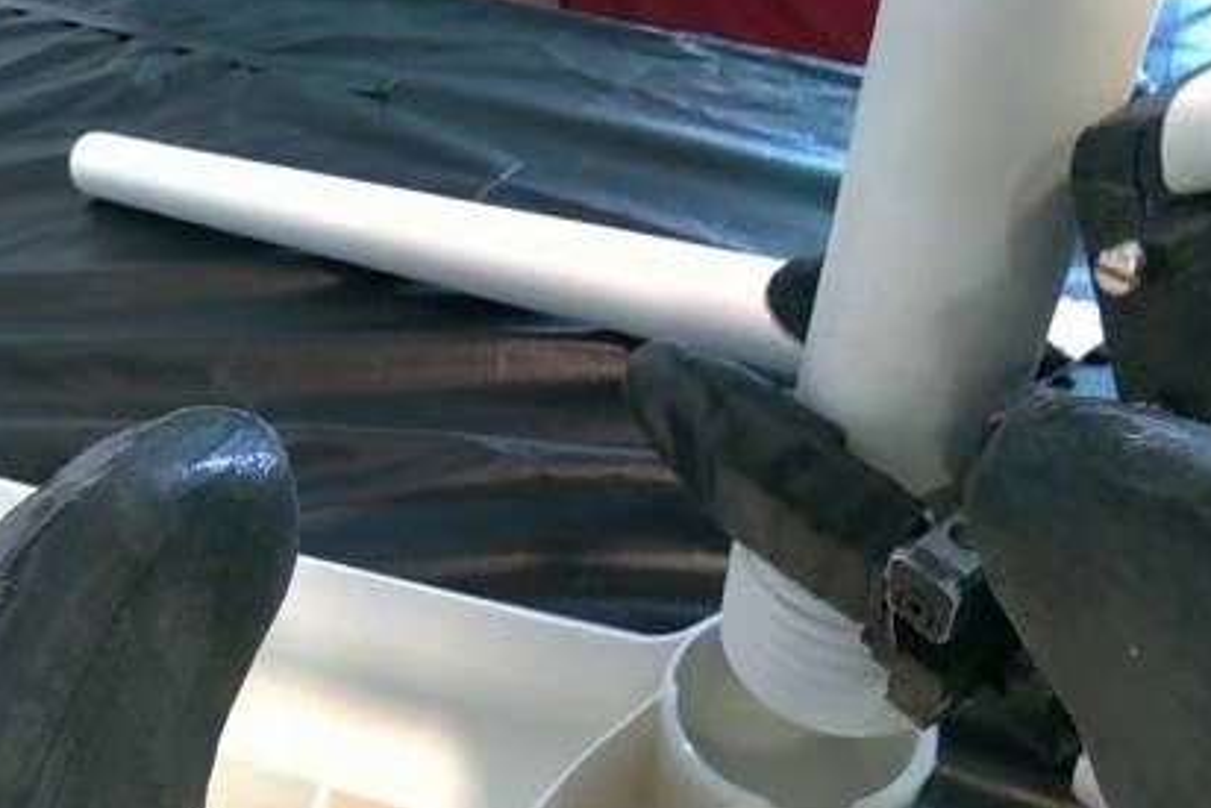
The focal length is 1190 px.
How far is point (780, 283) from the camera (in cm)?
23.7
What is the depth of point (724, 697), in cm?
24.7
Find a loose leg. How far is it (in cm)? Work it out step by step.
Location: (421, 233)
Endpoints: (428, 283), (449, 197)
Size in the image = √((449 − 428)² + (283 − 197)²) = 89 px
Physical size ≈ 3.4 cm
Depth = focal length × physical size ÷ size in the image = 1190 × 3.4 ÷ 89 = 45.5 cm
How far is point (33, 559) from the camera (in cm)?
7.0
